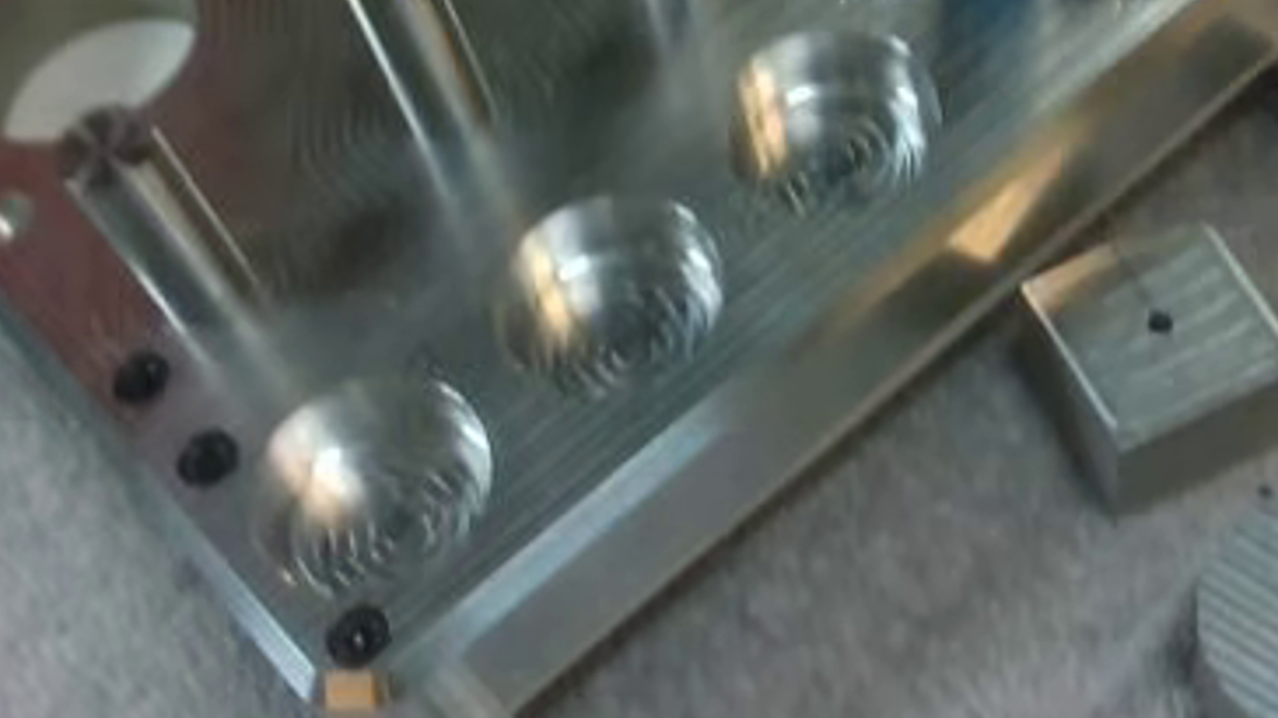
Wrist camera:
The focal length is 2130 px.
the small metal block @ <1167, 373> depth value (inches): 15.2
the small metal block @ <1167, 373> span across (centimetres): 4.5
